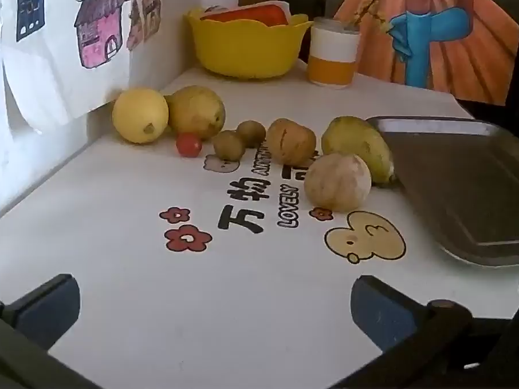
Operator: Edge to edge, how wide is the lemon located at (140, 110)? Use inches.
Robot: 2.1 inches.
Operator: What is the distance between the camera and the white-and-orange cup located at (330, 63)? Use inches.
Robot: 25.5 inches.
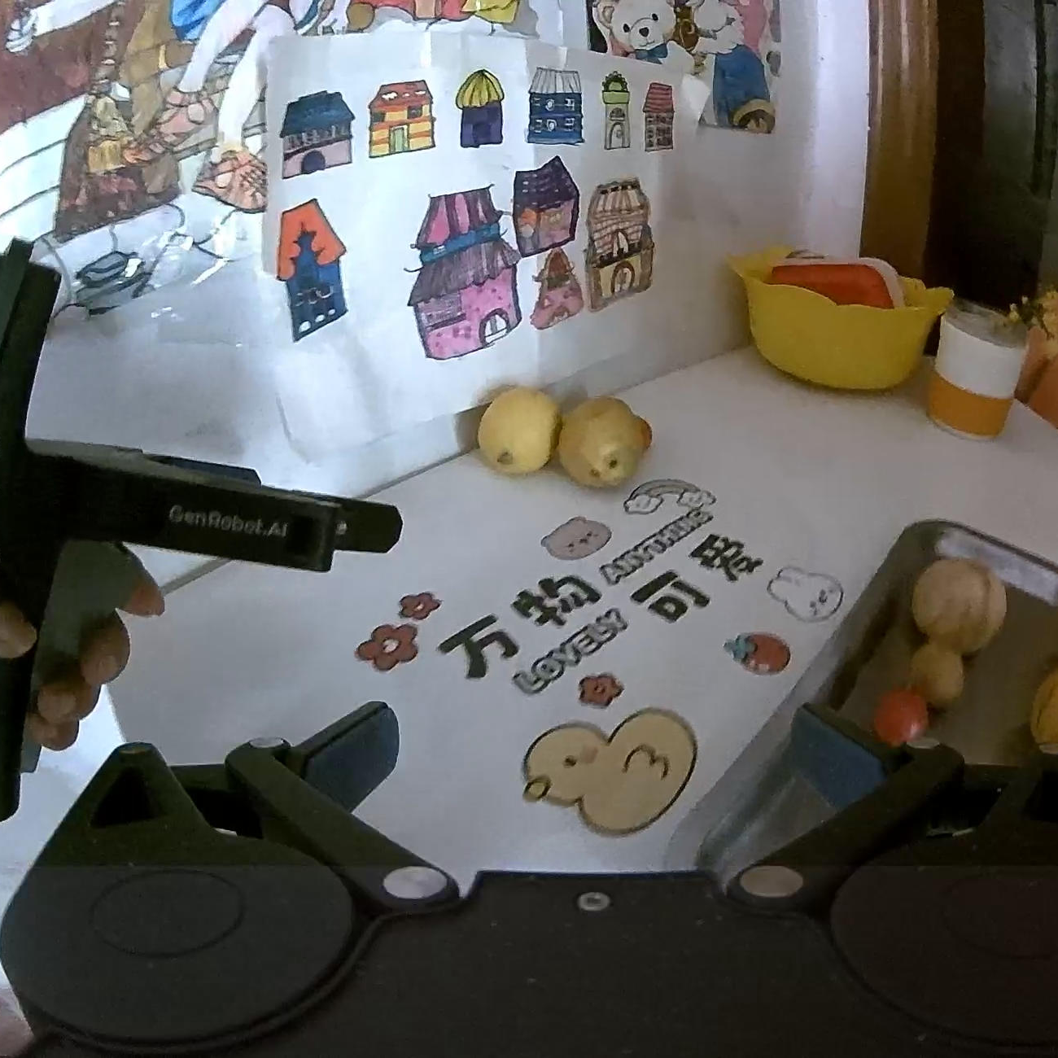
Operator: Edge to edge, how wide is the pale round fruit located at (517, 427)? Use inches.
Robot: 2.0 inches.
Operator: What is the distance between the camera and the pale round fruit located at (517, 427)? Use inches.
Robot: 15.0 inches.
